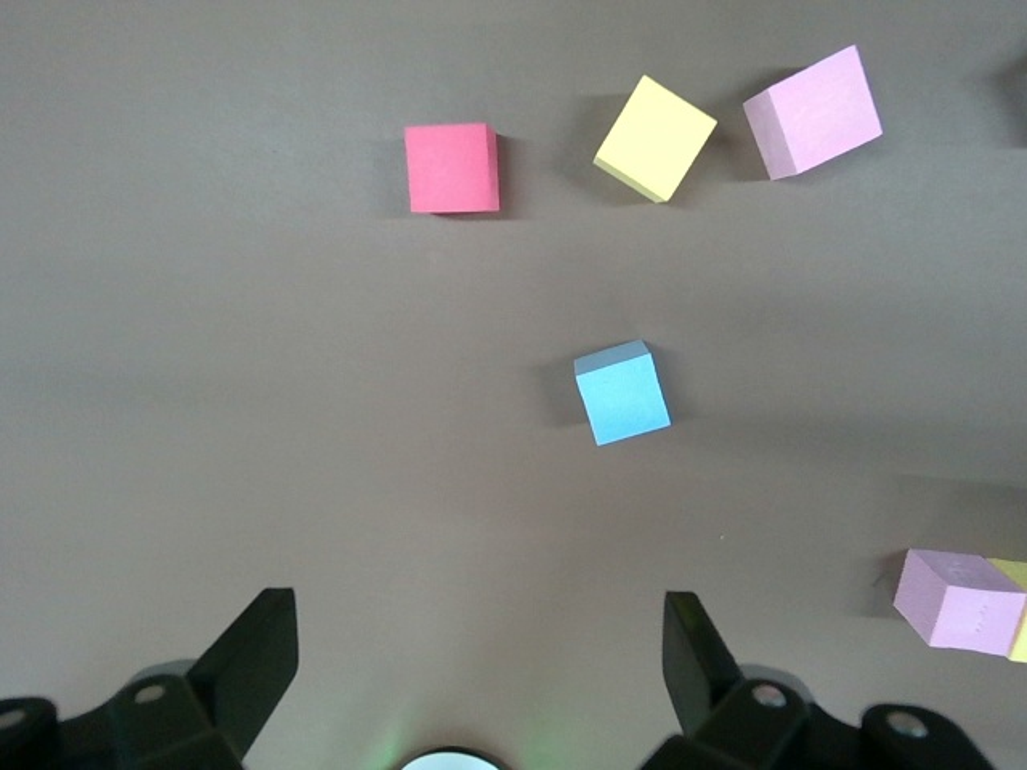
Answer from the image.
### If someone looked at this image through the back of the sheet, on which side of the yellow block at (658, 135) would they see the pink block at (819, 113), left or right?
left

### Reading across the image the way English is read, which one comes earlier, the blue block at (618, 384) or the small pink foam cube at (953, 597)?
the blue block

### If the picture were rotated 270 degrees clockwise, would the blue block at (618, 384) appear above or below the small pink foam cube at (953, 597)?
below

